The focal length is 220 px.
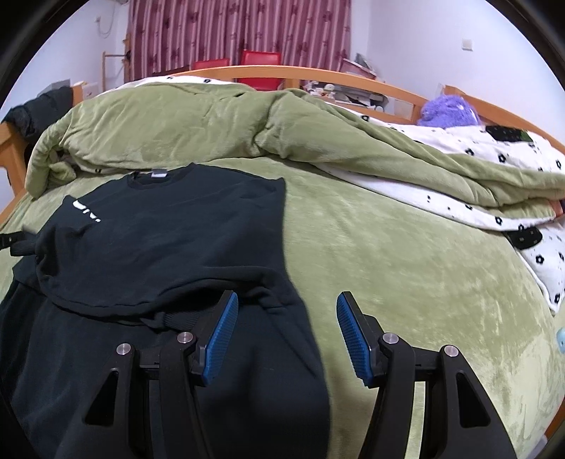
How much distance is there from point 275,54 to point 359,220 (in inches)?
77.51

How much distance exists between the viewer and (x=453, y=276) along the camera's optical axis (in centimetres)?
24.8

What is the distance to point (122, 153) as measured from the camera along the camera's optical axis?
1.373ft

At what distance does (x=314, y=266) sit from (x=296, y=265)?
21 millimetres

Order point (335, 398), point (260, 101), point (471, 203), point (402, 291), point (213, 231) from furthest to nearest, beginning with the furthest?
point (260, 101)
point (471, 203)
point (213, 231)
point (402, 291)
point (335, 398)

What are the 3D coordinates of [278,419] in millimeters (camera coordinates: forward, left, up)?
(122, 6, -133)

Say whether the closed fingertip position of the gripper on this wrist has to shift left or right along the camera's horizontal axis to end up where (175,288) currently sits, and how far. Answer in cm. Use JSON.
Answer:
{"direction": "left", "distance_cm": 9.3}

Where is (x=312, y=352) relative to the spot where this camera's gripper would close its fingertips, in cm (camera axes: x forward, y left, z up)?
(3.7, -2.1, -5.7)

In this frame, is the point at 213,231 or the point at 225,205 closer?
the point at 213,231

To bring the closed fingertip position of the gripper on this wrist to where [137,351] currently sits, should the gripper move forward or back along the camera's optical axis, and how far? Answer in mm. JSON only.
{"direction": "back", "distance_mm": 64}

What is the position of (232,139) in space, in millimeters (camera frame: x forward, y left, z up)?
(456, 125, 234)

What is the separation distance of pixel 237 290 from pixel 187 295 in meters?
0.04

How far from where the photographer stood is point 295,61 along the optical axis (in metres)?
1.60

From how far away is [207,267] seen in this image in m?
0.17

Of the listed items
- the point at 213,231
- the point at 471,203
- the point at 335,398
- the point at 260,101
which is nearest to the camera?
the point at 335,398

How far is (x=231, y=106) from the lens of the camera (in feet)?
1.57

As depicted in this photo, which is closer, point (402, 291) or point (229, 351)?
point (229, 351)

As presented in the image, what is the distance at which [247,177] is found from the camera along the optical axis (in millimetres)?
402

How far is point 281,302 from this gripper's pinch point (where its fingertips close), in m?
0.07

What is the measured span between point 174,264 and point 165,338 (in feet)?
0.30

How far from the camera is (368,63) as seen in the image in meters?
1.34

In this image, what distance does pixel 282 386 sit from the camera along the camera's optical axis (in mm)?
143

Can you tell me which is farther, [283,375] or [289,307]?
[289,307]

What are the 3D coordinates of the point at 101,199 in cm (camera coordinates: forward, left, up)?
(32.8, 38.7, 8.7)

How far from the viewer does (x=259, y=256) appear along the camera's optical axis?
236 millimetres

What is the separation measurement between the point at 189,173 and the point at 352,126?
0.37 meters

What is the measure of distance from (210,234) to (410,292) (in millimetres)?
261
